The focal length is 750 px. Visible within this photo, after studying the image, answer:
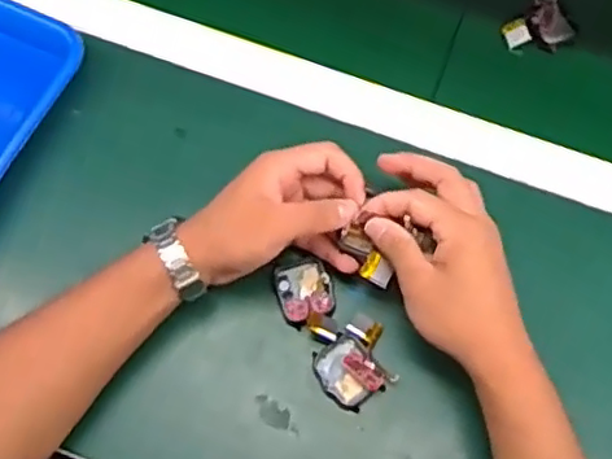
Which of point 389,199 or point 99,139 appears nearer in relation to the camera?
point 389,199

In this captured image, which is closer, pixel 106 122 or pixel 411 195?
pixel 411 195

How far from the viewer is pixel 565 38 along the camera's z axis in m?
0.596

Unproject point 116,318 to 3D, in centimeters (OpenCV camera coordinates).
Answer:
(-11.9, 5.6, 47.1)

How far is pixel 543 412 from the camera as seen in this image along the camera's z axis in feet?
1.379

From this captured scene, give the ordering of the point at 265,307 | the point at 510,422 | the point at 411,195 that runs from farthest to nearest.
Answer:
the point at 265,307 → the point at 411,195 → the point at 510,422

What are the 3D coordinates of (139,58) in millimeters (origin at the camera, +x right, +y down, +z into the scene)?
(-127, -130, 576)

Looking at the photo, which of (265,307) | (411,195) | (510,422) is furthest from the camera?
(265,307)

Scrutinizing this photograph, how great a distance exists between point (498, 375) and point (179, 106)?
12.35 inches

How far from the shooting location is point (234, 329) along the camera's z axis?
516 mm

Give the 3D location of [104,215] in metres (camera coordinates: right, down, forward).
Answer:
(-0.152, -0.010, 0.569)

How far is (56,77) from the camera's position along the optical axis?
0.560m

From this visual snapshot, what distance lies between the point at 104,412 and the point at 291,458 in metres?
0.124

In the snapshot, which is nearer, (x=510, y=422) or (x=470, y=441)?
(x=510, y=422)

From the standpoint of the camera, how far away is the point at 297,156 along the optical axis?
0.483 m

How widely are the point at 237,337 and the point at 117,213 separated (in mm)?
142

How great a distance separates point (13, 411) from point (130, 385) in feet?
0.240

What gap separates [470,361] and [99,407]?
9.41 inches

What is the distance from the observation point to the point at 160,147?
0.578 m

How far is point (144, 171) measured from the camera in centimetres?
57.7

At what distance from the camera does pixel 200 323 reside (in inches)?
20.31

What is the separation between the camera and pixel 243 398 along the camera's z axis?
50.0cm

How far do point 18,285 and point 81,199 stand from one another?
77 mm
